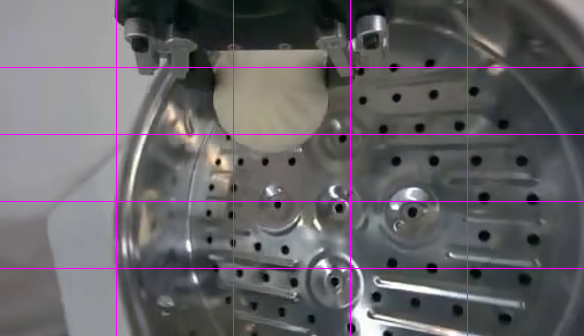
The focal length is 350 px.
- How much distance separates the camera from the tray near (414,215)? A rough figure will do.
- roughly 236mm
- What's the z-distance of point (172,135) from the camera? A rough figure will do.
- roughly 290mm
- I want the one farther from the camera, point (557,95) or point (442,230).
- point (442,230)
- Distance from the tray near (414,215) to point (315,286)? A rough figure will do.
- roughly 87mm
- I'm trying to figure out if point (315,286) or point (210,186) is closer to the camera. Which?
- point (315,286)
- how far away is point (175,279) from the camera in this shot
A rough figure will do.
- roughly 279mm
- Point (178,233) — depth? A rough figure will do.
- roughly 297mm
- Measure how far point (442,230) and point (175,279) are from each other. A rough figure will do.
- roughly 203mm
